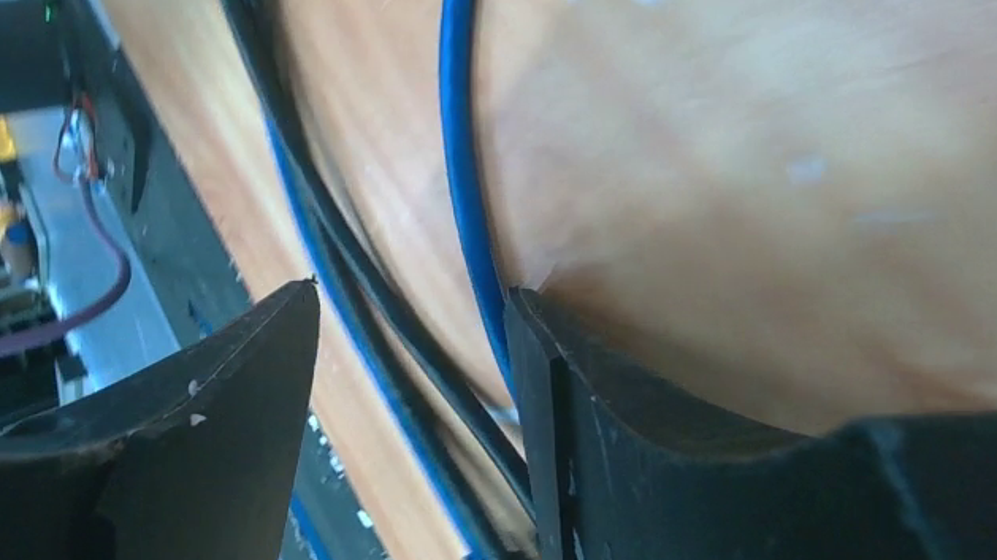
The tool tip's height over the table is 0.018 metres.
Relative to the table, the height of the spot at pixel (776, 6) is 0.000 metres.
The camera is 0.098 metres above the table.
